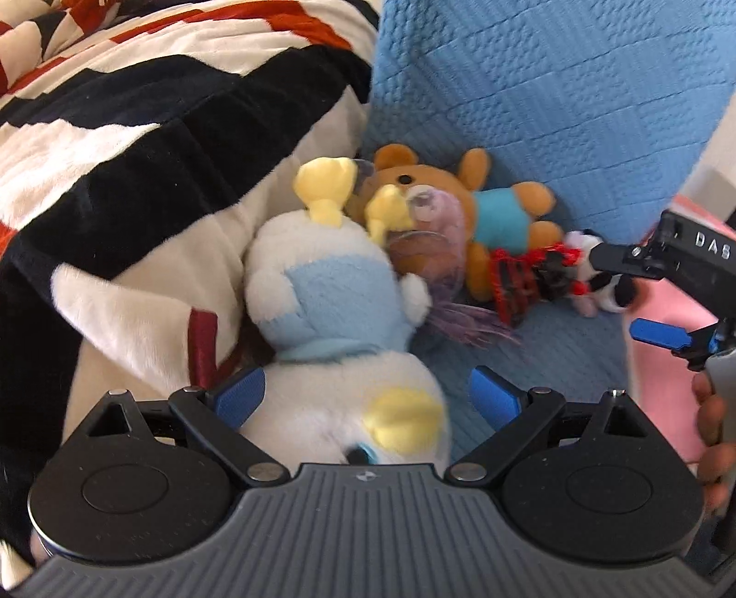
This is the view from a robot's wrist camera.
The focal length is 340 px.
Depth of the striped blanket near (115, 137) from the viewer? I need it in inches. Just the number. 6.6
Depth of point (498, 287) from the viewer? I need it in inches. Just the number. 11.8
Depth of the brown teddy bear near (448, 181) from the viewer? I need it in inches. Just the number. 11.3
